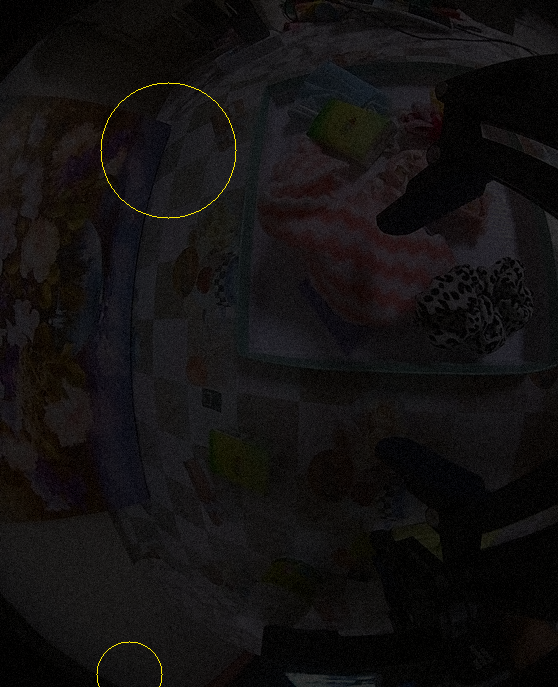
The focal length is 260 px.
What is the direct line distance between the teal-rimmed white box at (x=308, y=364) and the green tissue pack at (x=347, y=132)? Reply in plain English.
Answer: Around 18.9 centimeters.
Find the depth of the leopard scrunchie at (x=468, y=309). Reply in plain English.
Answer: About 11.8 centimeters from the camera.
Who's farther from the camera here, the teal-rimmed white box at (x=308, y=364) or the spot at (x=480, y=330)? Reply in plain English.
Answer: The teal-rimmed white box at (x=308, y=364) is further away.
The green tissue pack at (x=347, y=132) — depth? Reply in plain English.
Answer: Maybe 16.5 centimeters.
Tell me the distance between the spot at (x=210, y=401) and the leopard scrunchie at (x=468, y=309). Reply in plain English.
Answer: Approximately 23.4 centimeters.
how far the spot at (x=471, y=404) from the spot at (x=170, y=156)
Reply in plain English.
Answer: ~46.4 centimeters
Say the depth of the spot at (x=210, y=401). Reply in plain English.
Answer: 24.8 centimeters from the camera.
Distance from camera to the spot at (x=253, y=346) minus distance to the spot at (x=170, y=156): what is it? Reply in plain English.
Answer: My estimate is -7.5 centimeters.
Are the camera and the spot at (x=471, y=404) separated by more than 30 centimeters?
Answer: no
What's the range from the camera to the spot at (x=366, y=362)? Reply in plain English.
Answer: 19.0 centimeters or so.
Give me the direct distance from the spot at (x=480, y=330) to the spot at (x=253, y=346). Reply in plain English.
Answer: Close to 16.3 centimeters.
